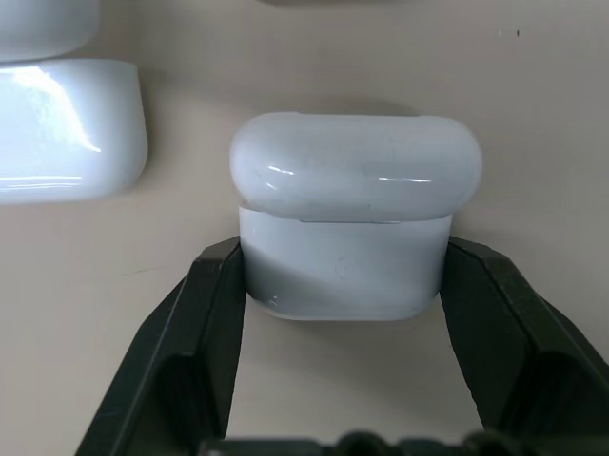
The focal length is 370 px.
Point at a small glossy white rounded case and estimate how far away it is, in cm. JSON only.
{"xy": [354, 197], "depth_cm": 7.3}
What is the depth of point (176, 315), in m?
0.066
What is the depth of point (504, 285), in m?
0.070
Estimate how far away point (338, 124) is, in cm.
7.5
